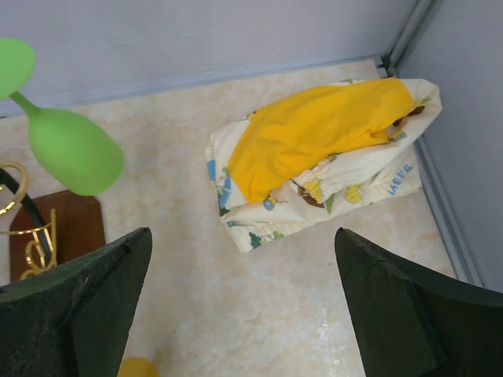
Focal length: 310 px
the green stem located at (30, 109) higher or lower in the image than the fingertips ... higher
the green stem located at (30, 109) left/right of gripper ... left
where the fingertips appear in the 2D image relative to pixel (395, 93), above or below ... below
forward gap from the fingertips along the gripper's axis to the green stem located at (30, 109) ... 17 centimeters
